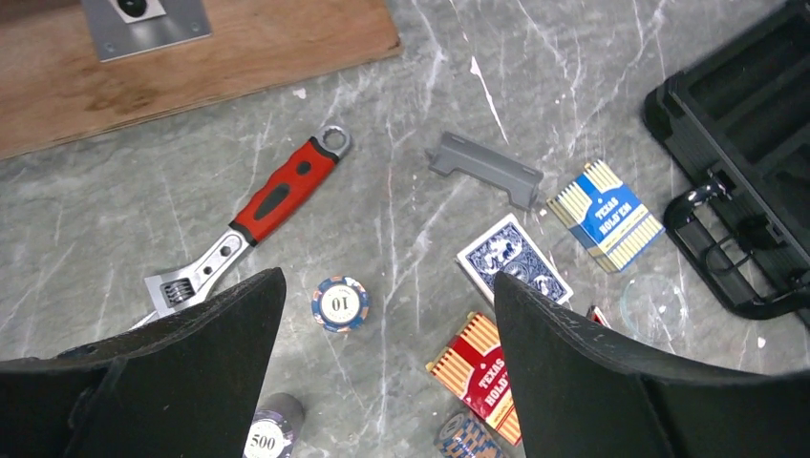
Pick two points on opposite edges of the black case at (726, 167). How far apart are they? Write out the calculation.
Physical span ≈ 25.4 cm
Opposite edges: (726, 46), (726, 307)
Apparent span = 307 - 46 = 261 px
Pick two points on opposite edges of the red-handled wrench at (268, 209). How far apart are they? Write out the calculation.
Physical span ≈ 21.5 cm
Opposite edges: (155, 306), (351, 139)
Apparent span = √((351 - 155)² + (306 - 139)²) = 257 px
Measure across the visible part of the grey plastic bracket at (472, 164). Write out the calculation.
Physical span ≈ 10.4 cm
Opposite edges: (437, 149), (537, 192)
Apparent span = √((537 - 437)² + (192 - 149)²) = 109 px
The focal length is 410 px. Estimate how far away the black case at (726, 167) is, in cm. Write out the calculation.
Distance from the camera = focal length × physical span / apparent span = 410 × 25.4 / 261 = 39.9 cm
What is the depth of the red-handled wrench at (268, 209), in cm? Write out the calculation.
Distance from the camera = focal length × physical span / apparent span = 410 × 21.5 / 257 = 34.3 cm
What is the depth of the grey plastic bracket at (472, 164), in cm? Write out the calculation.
Distance from the camera = focal length × physical span / apparent span = 410 × 10.4 / 109 = 39.1 cm
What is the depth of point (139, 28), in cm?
37.4
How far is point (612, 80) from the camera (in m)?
0.438
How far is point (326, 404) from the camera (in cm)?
33.8
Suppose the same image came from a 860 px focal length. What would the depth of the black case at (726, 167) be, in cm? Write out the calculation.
Distance from the camera = focal length × physical span / apparent span = 860 × 25.4 / 261 = 83.7 cm
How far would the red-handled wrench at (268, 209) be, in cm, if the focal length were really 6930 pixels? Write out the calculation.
Distance from the camera = focal length × physical span / apparent span = 6930 × 21.5 / 257 = 579.7 cm
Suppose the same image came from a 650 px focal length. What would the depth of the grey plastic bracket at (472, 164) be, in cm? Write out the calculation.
Distance from the camera = focal length × physical span / apparent span = 650 × 10.4 / 109 = 62.0 cm
